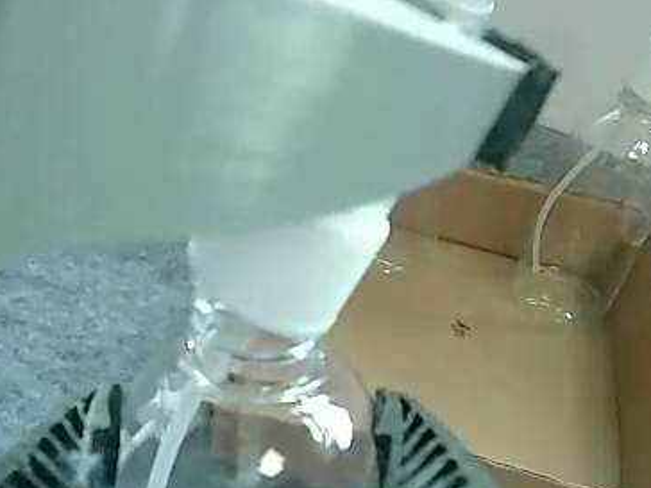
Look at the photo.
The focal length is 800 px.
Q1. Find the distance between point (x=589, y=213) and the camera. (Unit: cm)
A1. 34.0 cm

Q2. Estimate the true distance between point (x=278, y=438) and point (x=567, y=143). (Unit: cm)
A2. 39.6 cm

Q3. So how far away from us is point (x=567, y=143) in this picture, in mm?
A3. 469 mm

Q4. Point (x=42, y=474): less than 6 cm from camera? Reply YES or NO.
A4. NO

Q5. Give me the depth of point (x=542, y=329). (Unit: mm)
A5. 347 mm

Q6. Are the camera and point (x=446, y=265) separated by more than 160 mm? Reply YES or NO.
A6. YES

